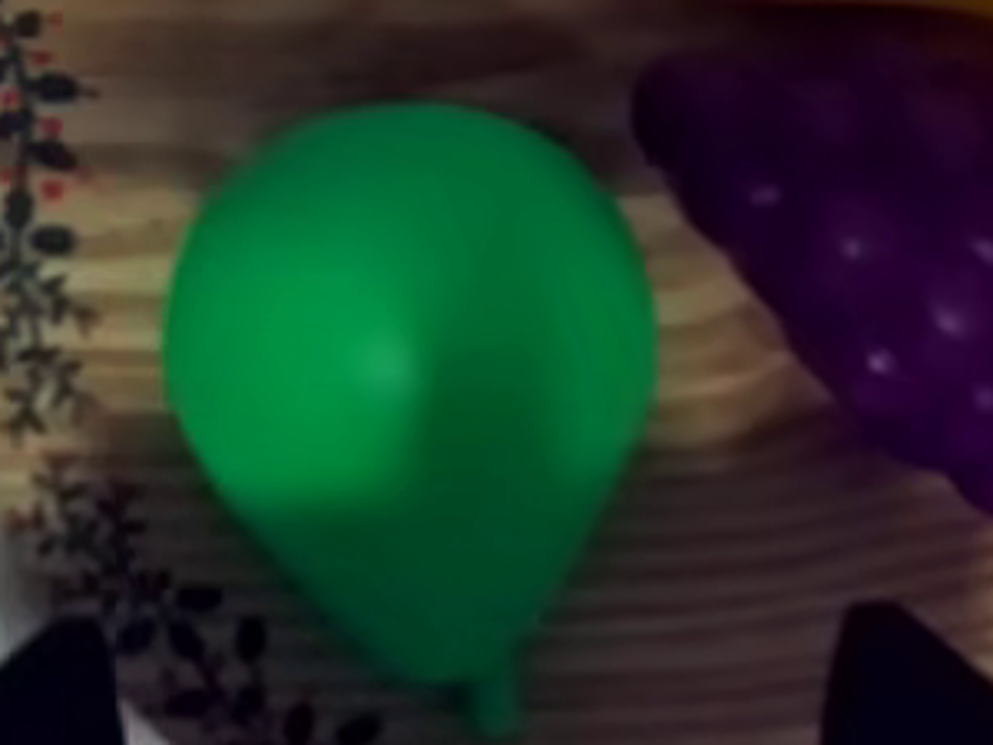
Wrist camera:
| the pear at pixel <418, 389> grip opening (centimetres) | 6.0 |
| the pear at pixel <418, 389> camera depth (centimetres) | 14.4 |
